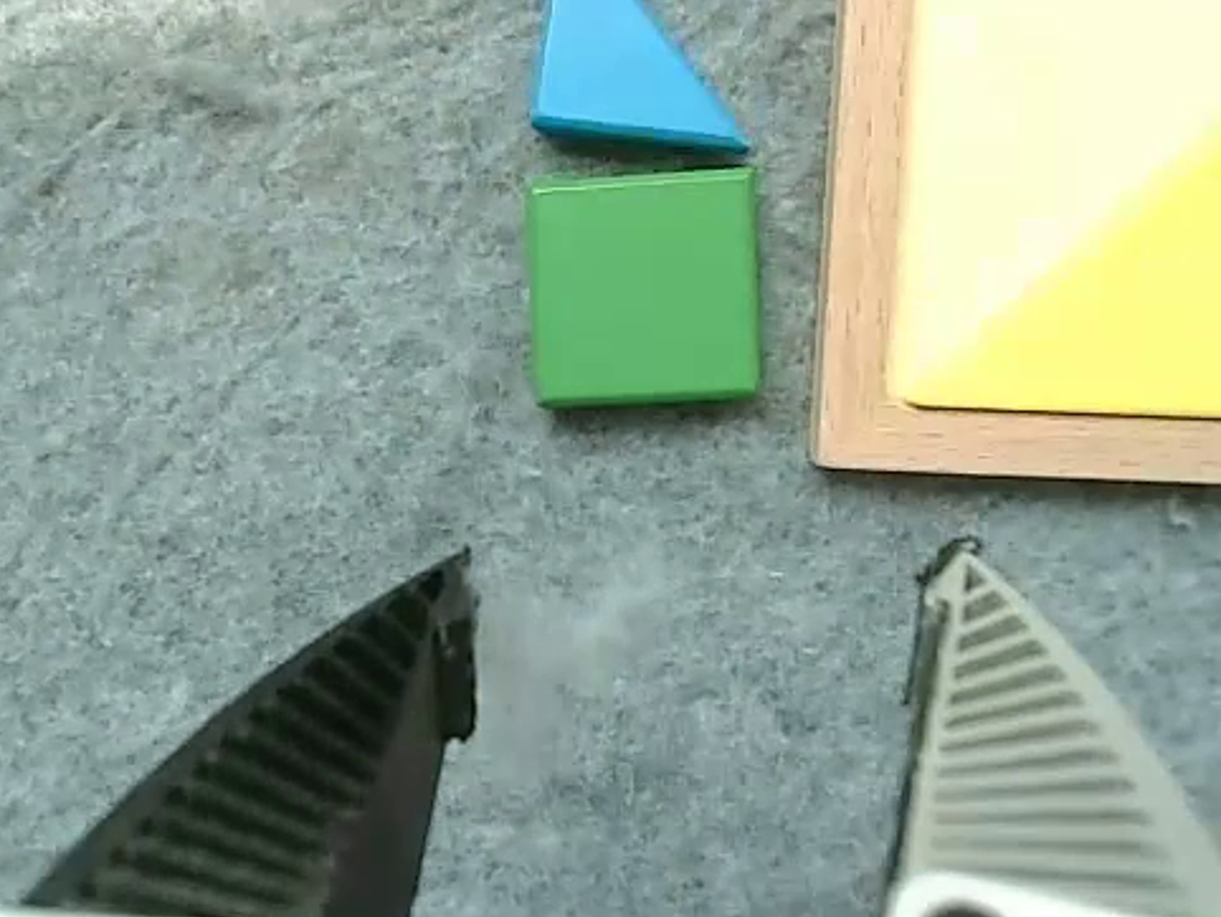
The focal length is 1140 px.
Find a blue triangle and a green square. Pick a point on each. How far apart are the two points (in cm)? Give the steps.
Blue triangle: pixel (614, 79), depth ≈ 17.5 cm
Green square: pixel (642, 262), depth ≈ 17.6 cm
Gap across the image ≈ 2.8 cm
Depth gap = 17.6 − 17.5 = 0.1 cm
Total distance = √(gap across the image² + depth gap²) = √(2.8² + 0.1²) = 2.8 cm
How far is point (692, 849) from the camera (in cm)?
19.3
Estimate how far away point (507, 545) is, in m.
0.192
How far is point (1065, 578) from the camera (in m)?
0.183
